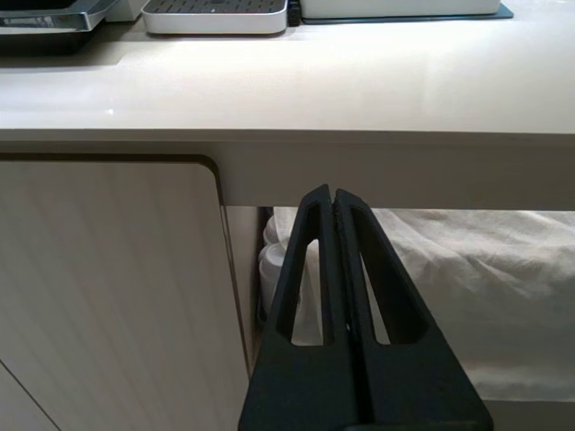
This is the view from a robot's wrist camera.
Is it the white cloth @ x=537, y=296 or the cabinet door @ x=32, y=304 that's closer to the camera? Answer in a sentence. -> Of the white cloth @ x=537, y=296 and the cabinet door @ x=32, y=304, the camera is closer to the cabinet door.
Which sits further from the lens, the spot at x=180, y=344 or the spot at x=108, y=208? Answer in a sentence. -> Between the spot at x=108, y=208 and the spot at x=180, y=344, the one lying at greater depth is the spot at x=180, y=344.
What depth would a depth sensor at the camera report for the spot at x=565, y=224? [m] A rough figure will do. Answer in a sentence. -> By my estimate, the spot at x=565, y=224 is 0.77 m from the camera.
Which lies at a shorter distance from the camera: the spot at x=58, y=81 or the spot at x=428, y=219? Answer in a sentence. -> Of the spot at x=58, y=81 and the spot at x=428, y=219, the camera is closer to the spot at x=58, y=81.
